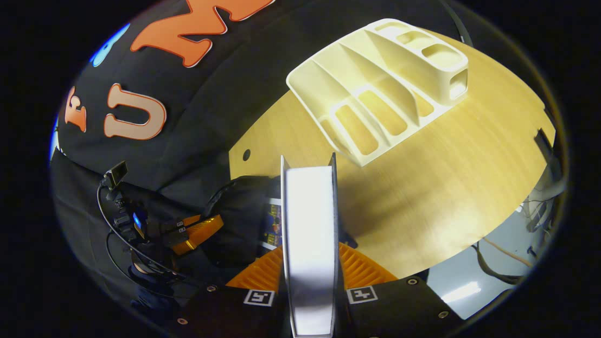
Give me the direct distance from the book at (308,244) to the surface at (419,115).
Estimated: 15.0in.
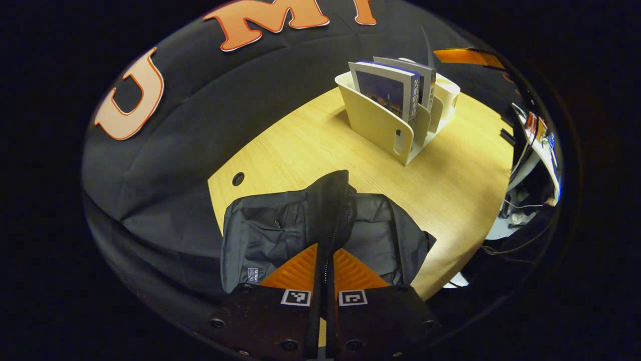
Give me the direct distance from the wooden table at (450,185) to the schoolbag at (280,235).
Estimated: 16.0in.
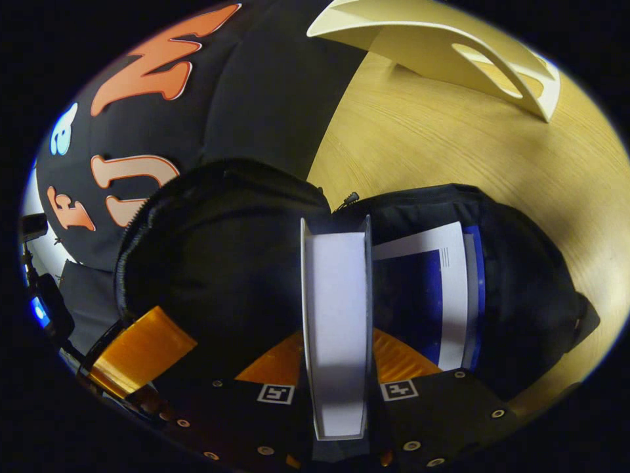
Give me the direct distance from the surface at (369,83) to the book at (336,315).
Estimated: 18.9in.
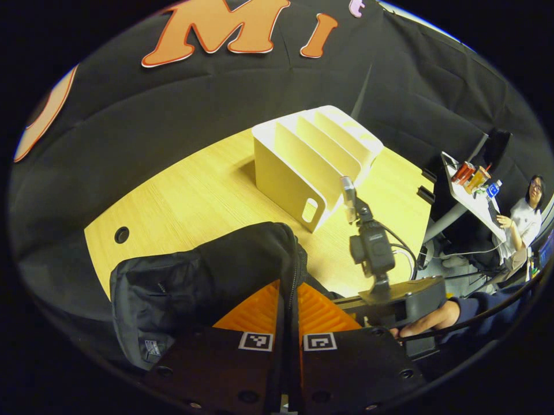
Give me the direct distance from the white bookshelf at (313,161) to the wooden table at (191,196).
Estimated: 12.9in.
